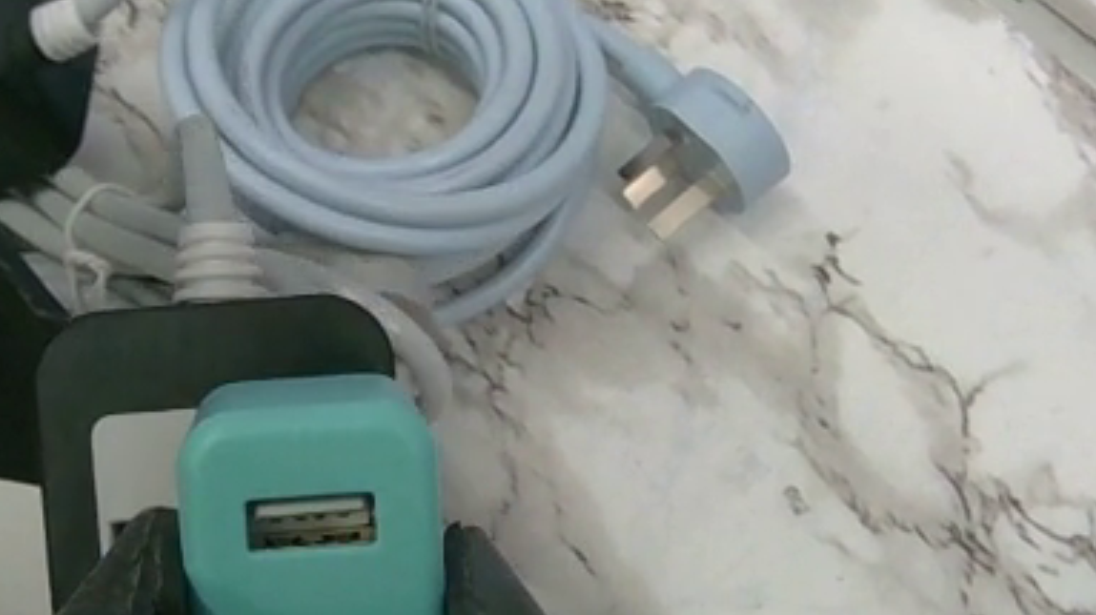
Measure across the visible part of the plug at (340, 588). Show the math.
True span ≈ 2.4 cm
Edge pixels: (194, 599), (442, 581)
Apparent span = sqrt((442 - 194)^2 + (599 - 581)^2) = 249 px
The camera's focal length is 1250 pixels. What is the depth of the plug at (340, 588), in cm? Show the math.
Depth = focal length * true span / apparent span = 1250 * 2.4 / 249 = 12.0 cm
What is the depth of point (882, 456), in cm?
31.5
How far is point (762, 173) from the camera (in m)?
0.306
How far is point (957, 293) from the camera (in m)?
0.322
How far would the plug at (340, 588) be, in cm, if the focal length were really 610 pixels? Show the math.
Depth = focal length * true span / apparent span = 610 * 2.4 / 249 = 5.9 cm
